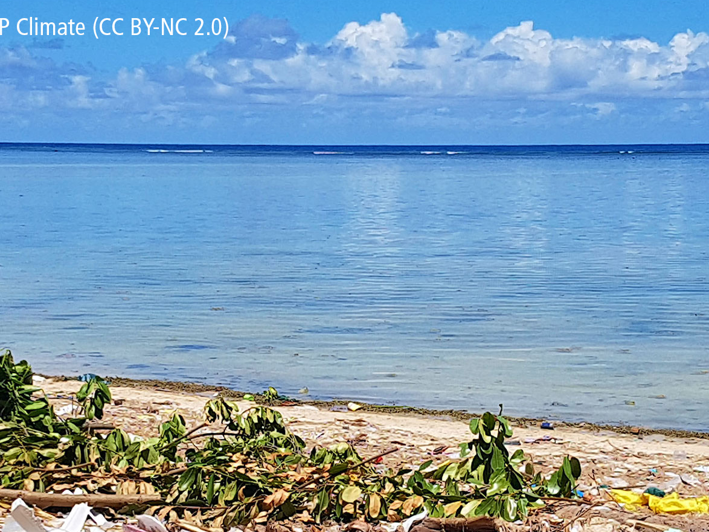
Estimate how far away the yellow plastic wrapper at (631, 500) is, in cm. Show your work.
Edges: (609, 494), (648, 499)
Actual size ≈ 21.0 cm
Size in the image = √((648 − 609)² + (499 − 494)²) = 39 px
Focal length ≈ 1040 px
Distance = focal length × actual size ÷ size in the image = 1040 × 21.0 ÷ 39 = 560.0 cm
